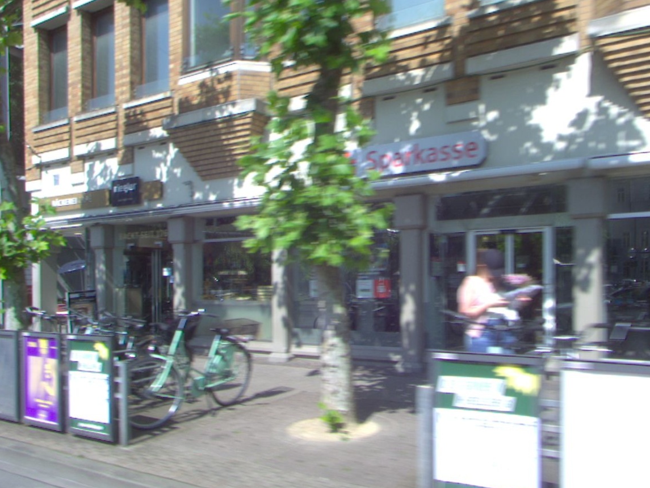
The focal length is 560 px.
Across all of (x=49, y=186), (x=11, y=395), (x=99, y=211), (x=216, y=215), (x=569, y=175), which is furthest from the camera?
(x=49, y=186)

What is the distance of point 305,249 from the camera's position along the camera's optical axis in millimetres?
5037

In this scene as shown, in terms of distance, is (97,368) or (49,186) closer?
(97,368)

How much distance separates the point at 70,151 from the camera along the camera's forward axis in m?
13.2

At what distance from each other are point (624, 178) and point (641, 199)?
5464mm

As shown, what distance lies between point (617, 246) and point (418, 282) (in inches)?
132

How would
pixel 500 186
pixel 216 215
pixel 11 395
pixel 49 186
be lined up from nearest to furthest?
pixel 11 395 < pixel 500 186 < pixel 216 215 < pixel 49 186

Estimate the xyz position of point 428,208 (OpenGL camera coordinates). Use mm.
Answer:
(1590, 520, -8525)

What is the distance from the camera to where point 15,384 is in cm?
595

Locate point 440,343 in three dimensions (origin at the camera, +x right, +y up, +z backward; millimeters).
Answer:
(1883, -1565, -8937)

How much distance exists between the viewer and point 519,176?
7.37 meters

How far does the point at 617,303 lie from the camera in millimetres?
8620

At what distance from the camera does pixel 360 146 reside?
5.21 m

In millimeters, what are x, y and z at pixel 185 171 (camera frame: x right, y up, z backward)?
(-2730, 1350, -11190)

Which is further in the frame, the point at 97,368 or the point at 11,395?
the point at 11,395

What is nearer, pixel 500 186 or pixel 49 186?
pixel 500 186

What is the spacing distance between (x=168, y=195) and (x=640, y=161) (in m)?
8.49

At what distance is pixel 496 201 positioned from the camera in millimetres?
12021

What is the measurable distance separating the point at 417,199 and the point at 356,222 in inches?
144

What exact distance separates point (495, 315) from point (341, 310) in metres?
1.47

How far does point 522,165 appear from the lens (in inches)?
297

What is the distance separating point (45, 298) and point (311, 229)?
36.6 feet

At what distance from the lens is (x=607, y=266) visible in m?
7.40
